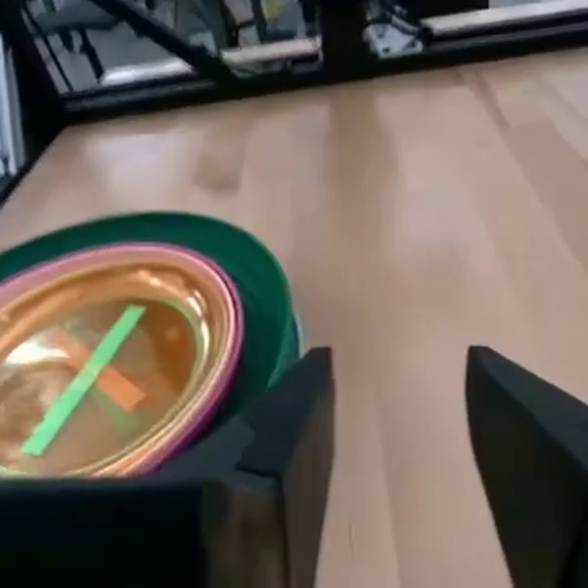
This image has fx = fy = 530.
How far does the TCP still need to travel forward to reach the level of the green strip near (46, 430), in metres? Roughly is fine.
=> 0.12 m
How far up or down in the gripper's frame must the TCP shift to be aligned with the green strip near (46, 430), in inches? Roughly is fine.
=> Down by 4 in
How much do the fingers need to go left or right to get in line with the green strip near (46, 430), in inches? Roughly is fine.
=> Left by 6 in
